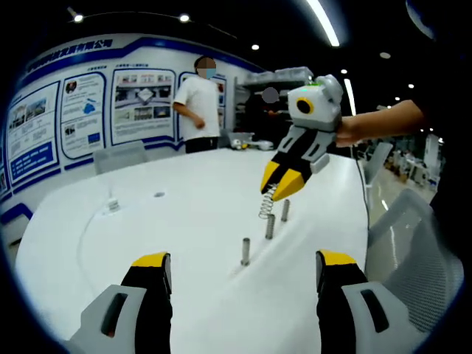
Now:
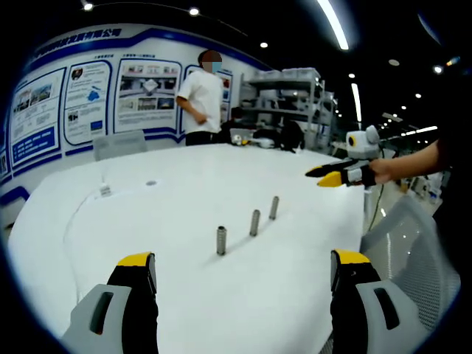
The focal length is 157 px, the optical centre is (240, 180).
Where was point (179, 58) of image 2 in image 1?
[172, 66]
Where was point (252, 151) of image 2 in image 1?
[253, 154]
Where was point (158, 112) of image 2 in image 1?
[155, 121]
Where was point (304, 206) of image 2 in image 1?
[312, 206]
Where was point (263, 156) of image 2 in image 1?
[264, 159]
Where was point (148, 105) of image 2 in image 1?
[144, 114]
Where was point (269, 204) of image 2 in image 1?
[280, 207]
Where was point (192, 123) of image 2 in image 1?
[190, 130]
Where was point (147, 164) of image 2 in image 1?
[151, 174]
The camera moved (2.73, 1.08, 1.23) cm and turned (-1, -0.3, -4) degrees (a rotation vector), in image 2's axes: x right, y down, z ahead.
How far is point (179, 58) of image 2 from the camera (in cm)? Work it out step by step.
In image 1: (172, 66)
Lens distortion: too large to triangulate
Depth ~ 164.3 cm
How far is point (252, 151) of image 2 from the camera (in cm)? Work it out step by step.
In image 1: (253, 154)
Lens distortion: small
Corrected for the turn = (253, 154) rotated by (1, 0.3, 4) degrees = (256, 152)
Disparity in x = 256 - 252 = 4 px, too small to triangulate
Depth ~ 115.4 cm
